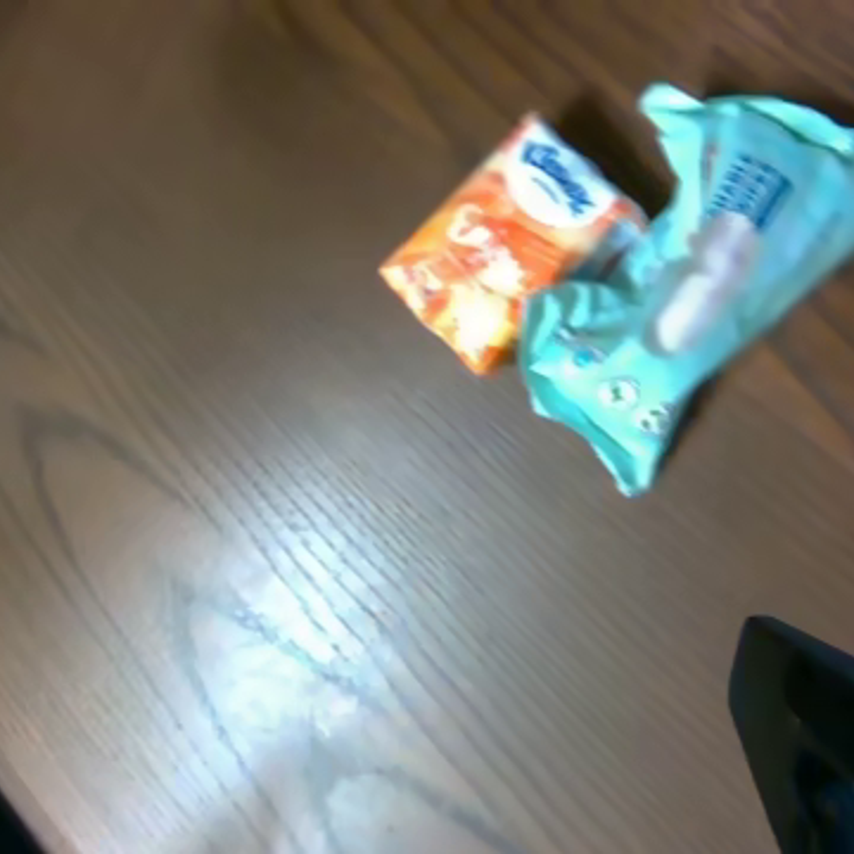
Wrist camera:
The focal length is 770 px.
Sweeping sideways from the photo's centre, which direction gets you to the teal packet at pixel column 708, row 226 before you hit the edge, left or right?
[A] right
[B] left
[A] right
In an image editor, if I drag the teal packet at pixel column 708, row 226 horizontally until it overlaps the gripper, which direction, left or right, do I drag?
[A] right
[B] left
[B] left
